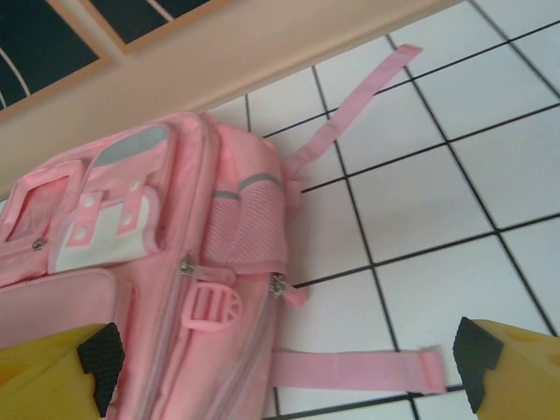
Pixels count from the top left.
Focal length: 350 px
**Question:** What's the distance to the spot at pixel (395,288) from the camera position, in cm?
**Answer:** about 27.8 centimetres

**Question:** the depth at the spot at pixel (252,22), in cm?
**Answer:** about 44.1 centimetres

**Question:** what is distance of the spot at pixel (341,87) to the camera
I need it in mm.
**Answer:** about 420 millimetres

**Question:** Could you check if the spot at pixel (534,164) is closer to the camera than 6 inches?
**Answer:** no

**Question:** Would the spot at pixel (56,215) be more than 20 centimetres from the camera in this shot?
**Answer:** yes

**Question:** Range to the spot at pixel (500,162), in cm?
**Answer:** about 29.6 centimetres

